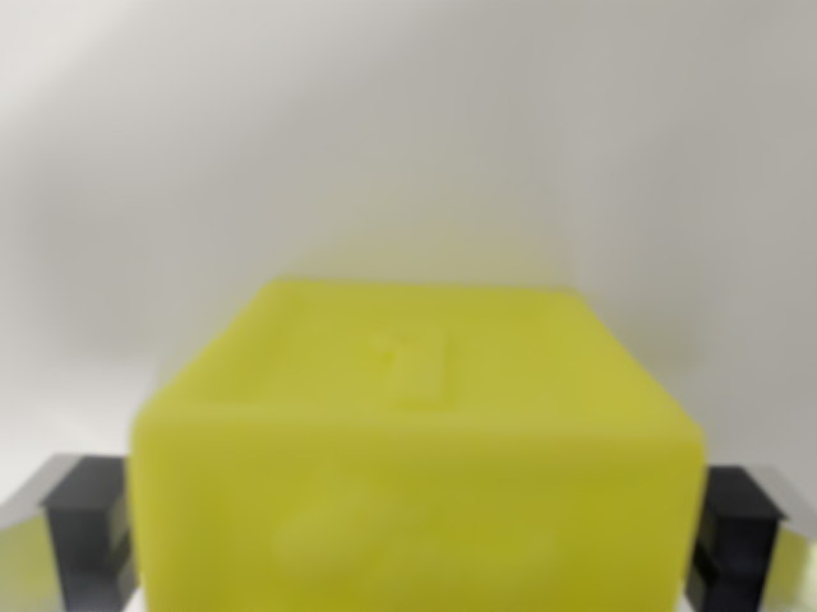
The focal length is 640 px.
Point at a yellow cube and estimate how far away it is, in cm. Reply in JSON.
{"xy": [378, 446], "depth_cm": 6.2}
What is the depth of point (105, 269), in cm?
10.5
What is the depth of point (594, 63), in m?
0.096
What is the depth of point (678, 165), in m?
0.100
